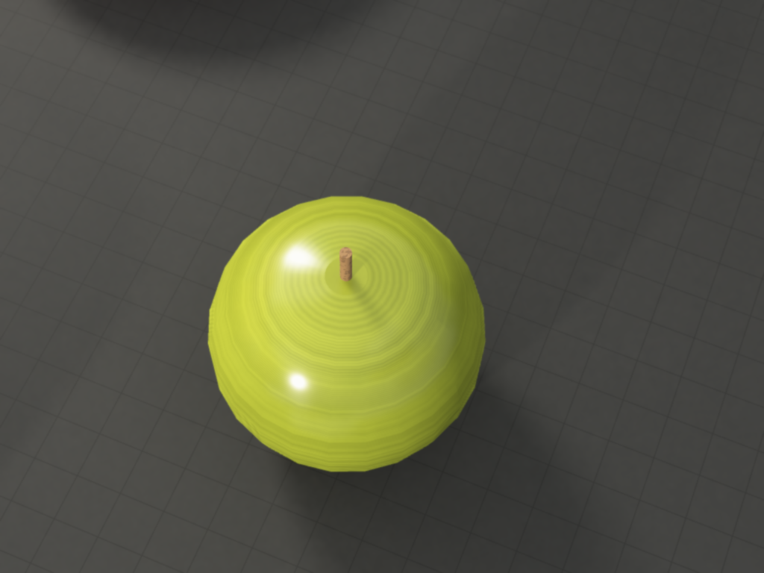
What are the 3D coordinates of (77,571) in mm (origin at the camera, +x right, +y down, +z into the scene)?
(-69, 64, 309)

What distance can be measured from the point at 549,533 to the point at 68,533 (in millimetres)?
110

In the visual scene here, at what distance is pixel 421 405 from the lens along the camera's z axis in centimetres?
28.3

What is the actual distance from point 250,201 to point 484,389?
0.08 metres

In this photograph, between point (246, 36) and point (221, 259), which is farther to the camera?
point (246, 36)

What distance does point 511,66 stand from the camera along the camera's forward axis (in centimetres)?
37.2

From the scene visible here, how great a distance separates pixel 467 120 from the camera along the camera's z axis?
364 mm

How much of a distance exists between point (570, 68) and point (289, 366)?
14.0 cm

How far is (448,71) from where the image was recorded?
0.37m

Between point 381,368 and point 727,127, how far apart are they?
0.14 meters

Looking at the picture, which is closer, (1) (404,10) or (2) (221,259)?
(2) (221,259)

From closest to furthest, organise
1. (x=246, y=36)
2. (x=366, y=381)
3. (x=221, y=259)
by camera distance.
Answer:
1. (x=366, y=381)
2. (x=221, y=259)
3. (x=246, y=36)

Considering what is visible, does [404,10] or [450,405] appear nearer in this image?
[450,405]

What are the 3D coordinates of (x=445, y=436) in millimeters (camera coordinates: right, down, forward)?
(15, 36, 324)

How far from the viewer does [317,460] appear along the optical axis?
0.29 metres

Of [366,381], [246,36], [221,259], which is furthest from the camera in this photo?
[246,36]

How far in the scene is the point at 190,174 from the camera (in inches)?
13.99

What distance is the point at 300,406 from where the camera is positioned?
0.916 feet

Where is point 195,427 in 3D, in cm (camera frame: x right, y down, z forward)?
(-4.4, 3.4, 32.4)

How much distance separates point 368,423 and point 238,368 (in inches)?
1.17

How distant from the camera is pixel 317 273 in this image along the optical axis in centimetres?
28.0

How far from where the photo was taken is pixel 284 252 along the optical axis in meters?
0.28

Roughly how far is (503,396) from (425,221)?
53mm
